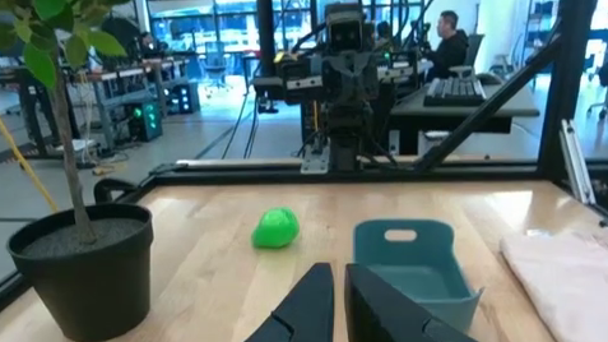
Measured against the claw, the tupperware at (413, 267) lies right.
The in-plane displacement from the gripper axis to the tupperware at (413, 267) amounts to 4in right and 6in down.
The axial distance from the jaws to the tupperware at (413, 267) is 12in.
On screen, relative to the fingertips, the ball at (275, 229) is higher.
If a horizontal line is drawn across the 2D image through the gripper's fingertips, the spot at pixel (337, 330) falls below it.
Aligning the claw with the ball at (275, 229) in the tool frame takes 2in left and 5in down.
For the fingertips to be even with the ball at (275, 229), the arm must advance 15in.
